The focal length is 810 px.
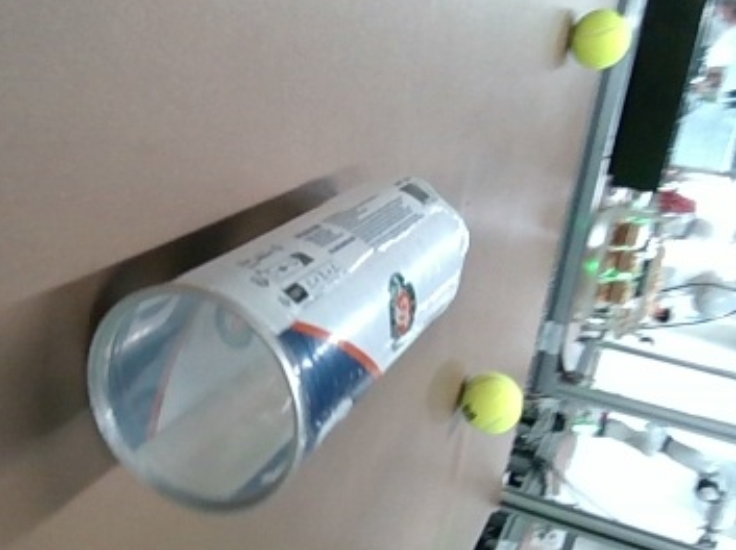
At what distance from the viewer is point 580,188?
2.027 metres

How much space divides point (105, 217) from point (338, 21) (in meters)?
0.175

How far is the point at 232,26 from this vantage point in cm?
29.0

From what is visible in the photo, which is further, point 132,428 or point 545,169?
point 545,169

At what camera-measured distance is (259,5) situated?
0.305 metres

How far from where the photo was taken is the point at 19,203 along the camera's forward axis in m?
0.207

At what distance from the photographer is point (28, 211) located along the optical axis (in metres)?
0.211

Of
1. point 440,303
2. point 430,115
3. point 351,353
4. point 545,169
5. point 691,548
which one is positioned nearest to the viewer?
point 351,353

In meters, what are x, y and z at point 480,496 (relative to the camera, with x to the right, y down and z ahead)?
(0.183, 0.366, 1.321)

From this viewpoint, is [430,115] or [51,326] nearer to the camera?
[51,326]

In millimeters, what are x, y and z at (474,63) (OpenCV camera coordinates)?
(76, -154, 620)

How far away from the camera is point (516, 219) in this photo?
965mm

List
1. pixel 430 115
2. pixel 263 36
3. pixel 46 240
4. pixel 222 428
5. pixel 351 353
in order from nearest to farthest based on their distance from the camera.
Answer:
1. pixel 46 240
2. pixel 222 428
3. pixel 351 353
4. pixel 263 36
5. pixel 430 115

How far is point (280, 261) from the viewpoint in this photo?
0.878 ft

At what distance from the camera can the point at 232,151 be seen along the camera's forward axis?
30.8 cm

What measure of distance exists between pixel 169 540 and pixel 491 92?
19.18 inches

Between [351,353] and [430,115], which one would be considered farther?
[430,115]

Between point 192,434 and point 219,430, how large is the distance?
11 millimetres

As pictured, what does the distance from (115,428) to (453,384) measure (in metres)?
0.615

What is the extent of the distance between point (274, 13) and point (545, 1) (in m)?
0.570

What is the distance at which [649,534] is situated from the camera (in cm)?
151.8

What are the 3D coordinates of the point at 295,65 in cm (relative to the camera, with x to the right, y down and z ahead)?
(-3.1, -8.6, 34.3)

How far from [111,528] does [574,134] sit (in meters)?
1.152
